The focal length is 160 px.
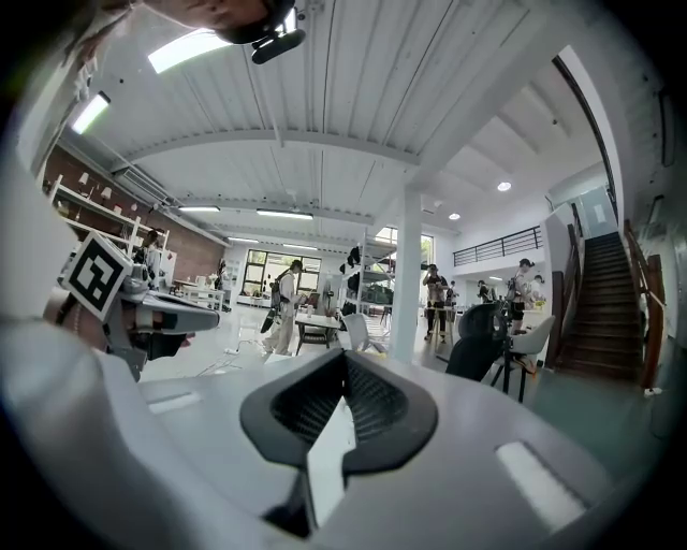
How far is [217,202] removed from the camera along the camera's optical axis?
3.130m

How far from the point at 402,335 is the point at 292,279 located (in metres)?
1.677

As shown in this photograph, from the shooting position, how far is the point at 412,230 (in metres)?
1.927

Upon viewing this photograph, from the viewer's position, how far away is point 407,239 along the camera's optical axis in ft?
6.240

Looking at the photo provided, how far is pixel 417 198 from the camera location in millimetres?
2000

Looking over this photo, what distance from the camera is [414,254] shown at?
1.888 m

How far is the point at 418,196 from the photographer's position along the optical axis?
2007 mm

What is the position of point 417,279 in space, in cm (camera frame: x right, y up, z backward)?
(84.9, -10.6, -185.1)

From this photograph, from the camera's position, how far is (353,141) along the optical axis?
158.2cm

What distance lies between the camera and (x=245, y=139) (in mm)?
1398

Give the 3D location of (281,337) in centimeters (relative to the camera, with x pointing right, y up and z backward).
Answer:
(-96.9, -100.4, -223.3)

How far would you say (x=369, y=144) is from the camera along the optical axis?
161.0 cm

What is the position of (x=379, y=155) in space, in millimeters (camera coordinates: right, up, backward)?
(380, 1332, -1612)
